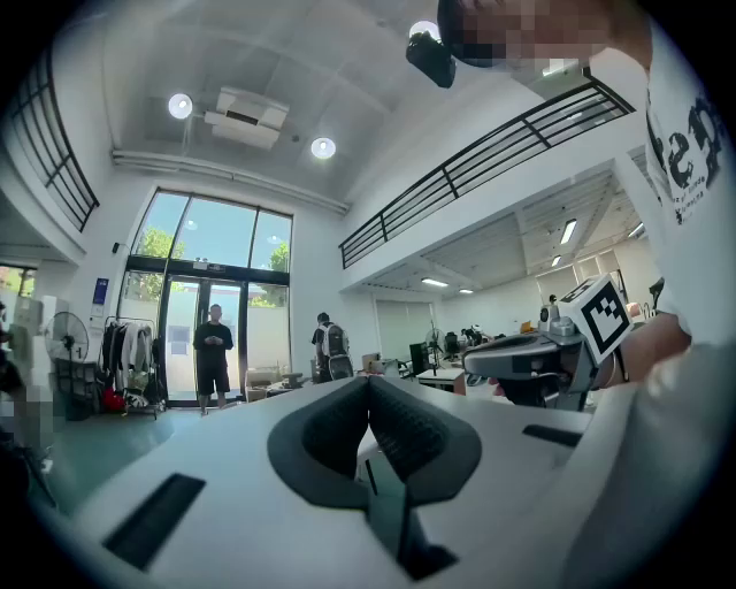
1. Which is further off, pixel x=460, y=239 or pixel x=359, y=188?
pixel x=359, y=188
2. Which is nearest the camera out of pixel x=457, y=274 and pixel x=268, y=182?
pixel x=268, y=182
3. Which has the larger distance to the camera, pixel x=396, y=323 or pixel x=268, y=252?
pixel x=396, y=323
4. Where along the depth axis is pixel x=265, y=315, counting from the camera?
about 14.0ft
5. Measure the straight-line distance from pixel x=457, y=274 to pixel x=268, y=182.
about 22.9ft
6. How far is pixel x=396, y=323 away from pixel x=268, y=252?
about 17.7ft
